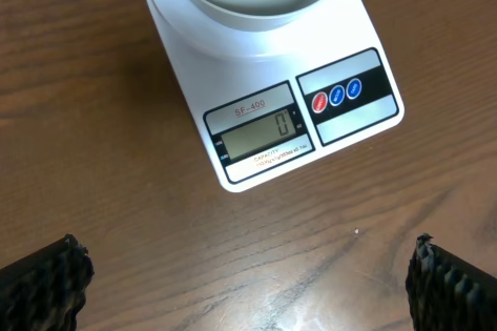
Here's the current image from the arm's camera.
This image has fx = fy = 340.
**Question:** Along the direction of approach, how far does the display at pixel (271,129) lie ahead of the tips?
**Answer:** roughly 15.4 centimetres

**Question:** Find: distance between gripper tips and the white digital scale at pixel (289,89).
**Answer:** roughly 17.1 centimetres

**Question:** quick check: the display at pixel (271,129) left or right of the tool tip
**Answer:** right

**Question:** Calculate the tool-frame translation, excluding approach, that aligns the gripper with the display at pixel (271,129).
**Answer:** right: 1.5 centimetres; down: 2.8 centimetres

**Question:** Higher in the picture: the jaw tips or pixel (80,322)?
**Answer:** the jaw tips

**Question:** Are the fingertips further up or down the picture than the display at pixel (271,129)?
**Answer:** down

